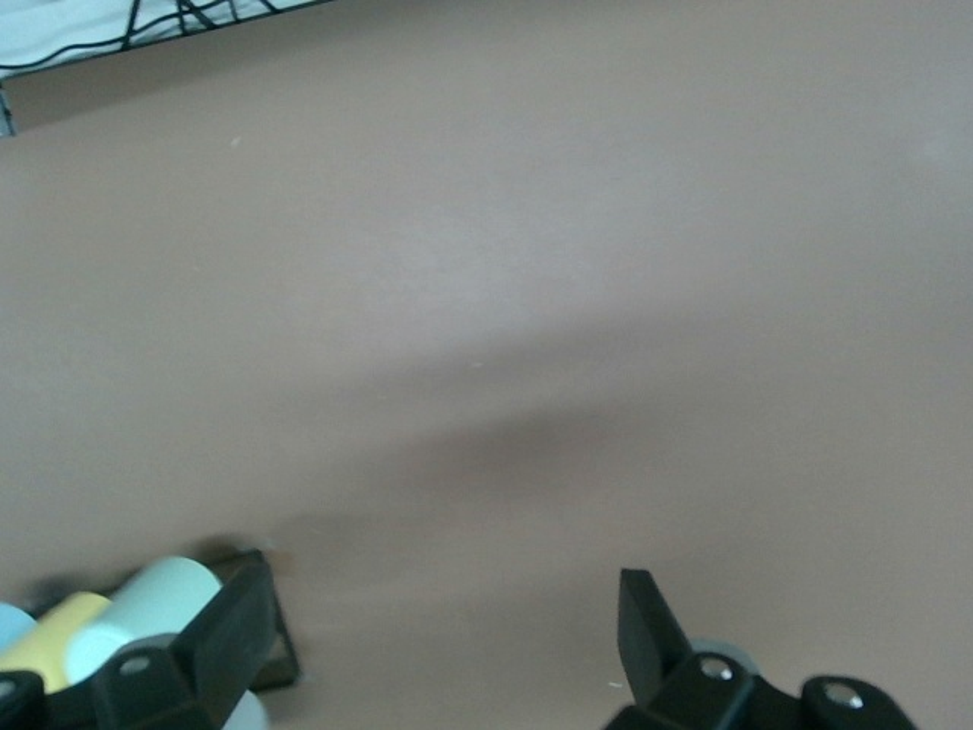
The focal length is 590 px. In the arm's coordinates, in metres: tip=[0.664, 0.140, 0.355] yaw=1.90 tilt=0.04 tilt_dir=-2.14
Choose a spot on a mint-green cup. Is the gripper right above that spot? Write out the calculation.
Mint-green cup: pixel (152, 601)
Going straight down, the gripper lands at: (483, 400)
Gap right in the image ≈ -0.237 m
Gap up in the image ≈ -0.127 m
Image right, in the arm's axes = (cos(yaw), sin(yaw)) = (cos(1.90), sin(1.90)) = (-0.323, 0.946)
Image up, in the arm's axes = (-sin(yaw), cos(yaw)) = (-0.946, -0.323)
Move = gap right · image right + gap up · image up = -0.237 · (-0.323, 0.946) + (-0.127) · (-0.946, -0.323) = (0.197, -0.183) m
New position = tip + move = (0.664, 0.140) + (0.197, -0.183) = (0.861, -0.043) m
Length of the move = √(0.197² + (-0.183)²) = 0.269 m
Lined up (within 0.02 m)? 0.269 ≥ 0.02, so no
